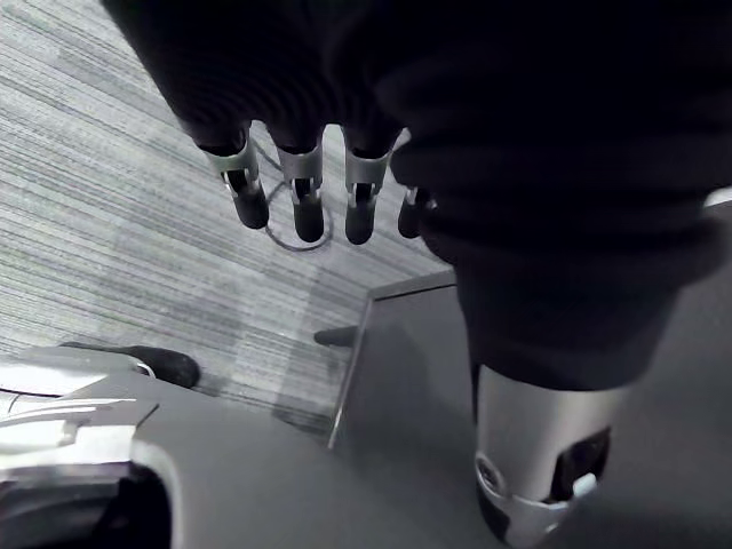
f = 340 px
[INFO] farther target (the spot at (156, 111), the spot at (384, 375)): The spot at (156, 111).
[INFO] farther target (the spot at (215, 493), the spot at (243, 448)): The spot at (243, 448).
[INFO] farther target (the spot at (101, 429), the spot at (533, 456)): The spot at (101, 429).
